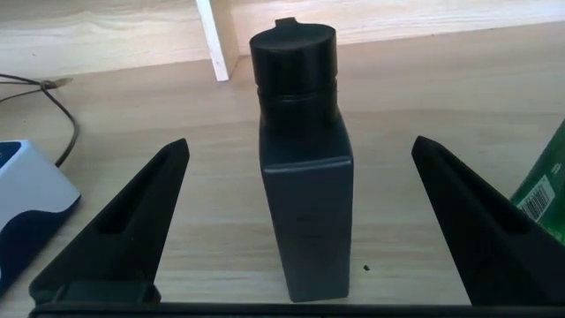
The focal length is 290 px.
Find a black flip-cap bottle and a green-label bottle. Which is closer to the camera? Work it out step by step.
Black flip-cap bottle: pixel (303, 177), depth: about 10.4 cm
Green-label bottle: pixel (544, 190), depth: about 13.1 cm
Compare the depths: 10.4 < 13.1
Answer: black flip-cap bottle
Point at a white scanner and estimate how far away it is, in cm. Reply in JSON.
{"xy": [27, 208], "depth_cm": 21.2}
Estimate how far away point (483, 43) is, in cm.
42.1
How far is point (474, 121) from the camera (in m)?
0.292
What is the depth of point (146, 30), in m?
0.494
